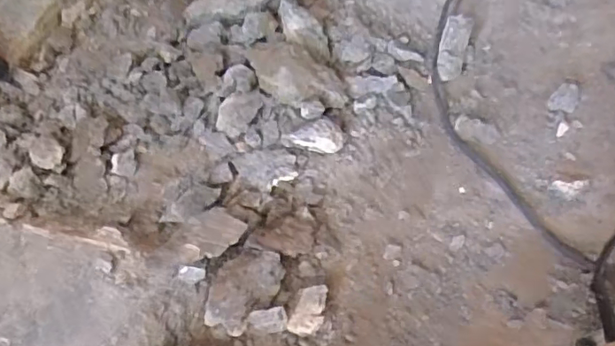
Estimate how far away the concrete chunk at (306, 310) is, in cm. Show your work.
Edge pixels: (314, 285), (303, 337)
Actual span ≈ 5.8 cm
Span in pixels = sqrt((314 - 303)^2 + (337 - 285)^2) = 53 px
Focal length ≈ 560 px
Distance from the camera = focal length * actual span / span in pixels = 560 * 5.8 / 53 = 61.3 cm
